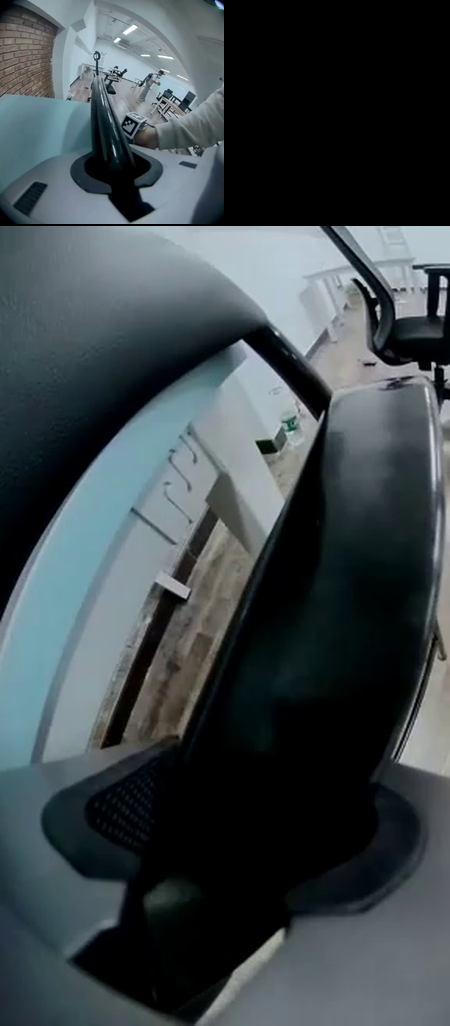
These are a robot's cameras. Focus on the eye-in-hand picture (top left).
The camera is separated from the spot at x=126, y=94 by three hundred nine centimetres.
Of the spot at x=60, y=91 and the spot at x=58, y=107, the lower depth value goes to the spot at x=58, y=107.
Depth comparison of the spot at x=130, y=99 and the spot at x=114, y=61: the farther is the spot at x=114, y=61.
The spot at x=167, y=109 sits two hundred fifty-one centimetres from the camera.
